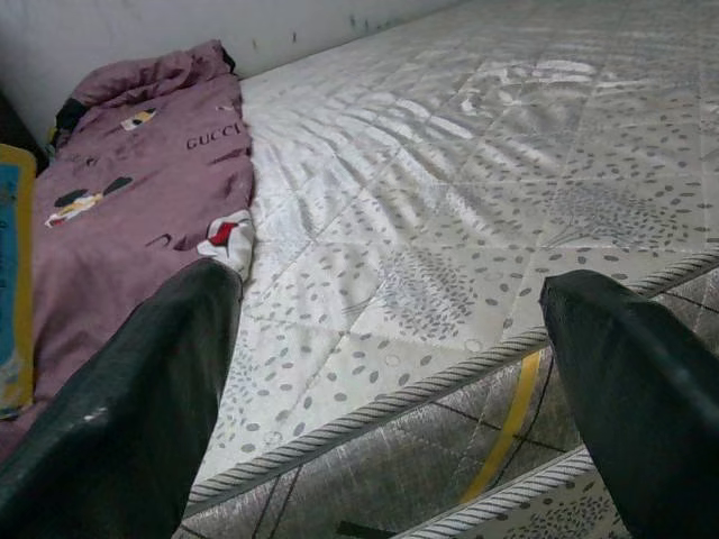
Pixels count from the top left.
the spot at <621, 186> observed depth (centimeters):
35.7
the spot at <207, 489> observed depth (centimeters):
23.6
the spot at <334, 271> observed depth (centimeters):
37.4
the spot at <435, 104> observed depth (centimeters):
65.3
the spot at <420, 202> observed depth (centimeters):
43.1
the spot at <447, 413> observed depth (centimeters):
24.5
